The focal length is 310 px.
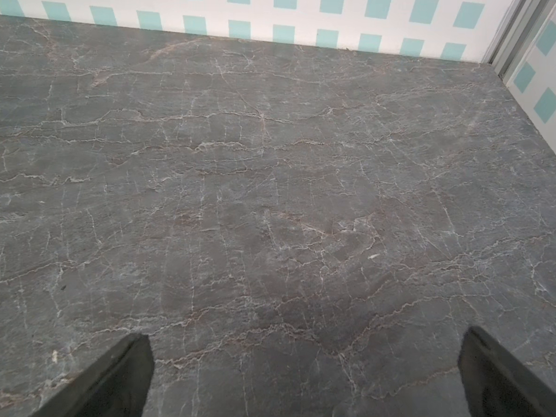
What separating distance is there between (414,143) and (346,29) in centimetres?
21.9

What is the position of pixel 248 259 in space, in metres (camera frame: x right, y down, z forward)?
(-0.019, 0.031, 0.213)

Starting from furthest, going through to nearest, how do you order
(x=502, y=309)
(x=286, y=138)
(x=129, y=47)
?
1. (x=129, y=47)
2. (x=286, y=138)
3. (x=502, y=309)

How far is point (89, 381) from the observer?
0.281 feet

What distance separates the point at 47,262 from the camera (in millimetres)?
208

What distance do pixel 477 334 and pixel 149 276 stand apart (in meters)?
0.18

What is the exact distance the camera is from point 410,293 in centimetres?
20.2

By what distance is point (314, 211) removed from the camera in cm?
23.9

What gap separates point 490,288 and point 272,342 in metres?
0.15

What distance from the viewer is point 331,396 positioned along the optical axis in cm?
16.8

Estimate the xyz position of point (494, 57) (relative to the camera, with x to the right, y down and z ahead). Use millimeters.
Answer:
(301, -196, 399)

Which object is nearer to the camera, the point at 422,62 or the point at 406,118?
the point at 406,118

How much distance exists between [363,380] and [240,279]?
0.09 meters

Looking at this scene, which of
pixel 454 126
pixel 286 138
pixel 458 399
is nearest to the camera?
pixel 458 399

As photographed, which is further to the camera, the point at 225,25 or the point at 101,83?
the point at 225,25

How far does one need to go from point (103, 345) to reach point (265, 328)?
3.38 inches

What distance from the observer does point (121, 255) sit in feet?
0.70

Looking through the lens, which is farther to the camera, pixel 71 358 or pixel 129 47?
pixel 129 47

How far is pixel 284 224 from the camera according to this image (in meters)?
0.23

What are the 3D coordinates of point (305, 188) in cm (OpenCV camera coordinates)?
(2.3, -1.6, 25.3)

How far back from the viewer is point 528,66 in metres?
0.35

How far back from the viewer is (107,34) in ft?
1.27

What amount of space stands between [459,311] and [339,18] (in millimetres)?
374
